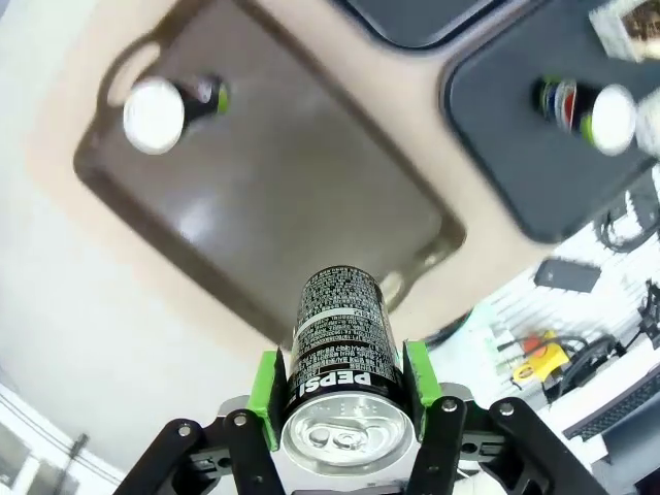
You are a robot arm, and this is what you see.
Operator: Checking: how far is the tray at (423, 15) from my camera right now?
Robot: 11.5 inches
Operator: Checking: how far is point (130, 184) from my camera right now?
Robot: 15.5 inches
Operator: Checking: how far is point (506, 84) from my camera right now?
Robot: 12.6 inches
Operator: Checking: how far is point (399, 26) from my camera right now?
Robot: 11.8 inches
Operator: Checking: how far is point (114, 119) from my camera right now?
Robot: 13.7 inches
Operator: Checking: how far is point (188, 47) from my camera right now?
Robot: 12.3 inches
